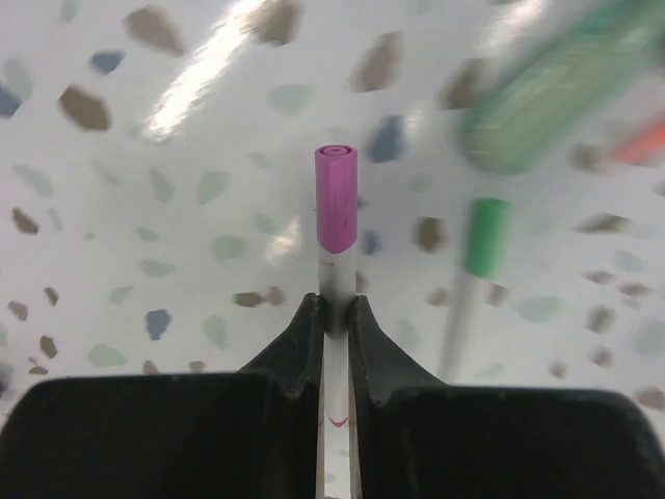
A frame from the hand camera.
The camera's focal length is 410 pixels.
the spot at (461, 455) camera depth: 3.0 centimeters
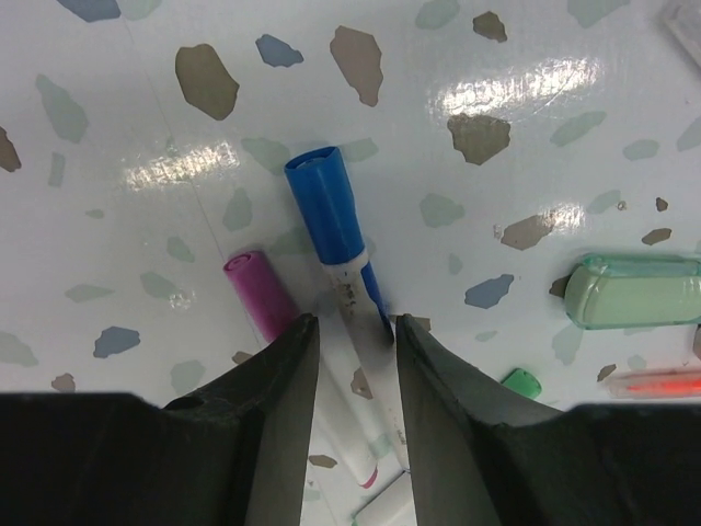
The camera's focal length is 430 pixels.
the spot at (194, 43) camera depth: 10.8 centimeters
